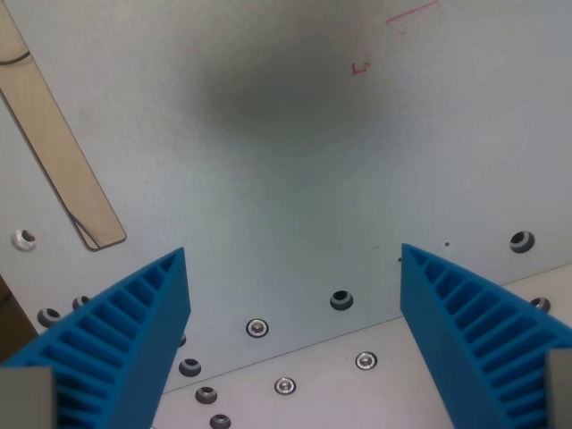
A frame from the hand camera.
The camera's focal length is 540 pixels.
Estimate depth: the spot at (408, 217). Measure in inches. roughly 12.4 in
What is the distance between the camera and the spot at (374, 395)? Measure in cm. roughly 36.1 cm
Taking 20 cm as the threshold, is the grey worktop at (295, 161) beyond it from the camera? yes
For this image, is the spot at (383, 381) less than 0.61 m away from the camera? yes
